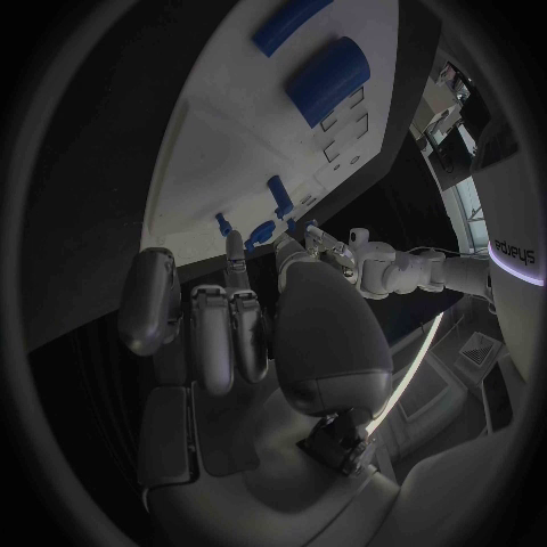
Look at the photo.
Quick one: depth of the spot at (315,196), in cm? Estimated at 31.6 centimeters.
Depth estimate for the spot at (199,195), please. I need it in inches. Its depth is about 5.0 inches.
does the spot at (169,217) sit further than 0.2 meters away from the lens no
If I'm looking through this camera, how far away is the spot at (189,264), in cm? Around 28.6 centimeters.
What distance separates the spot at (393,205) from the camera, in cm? Looks like 103.0 centimeters.
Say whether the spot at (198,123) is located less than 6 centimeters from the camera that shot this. no
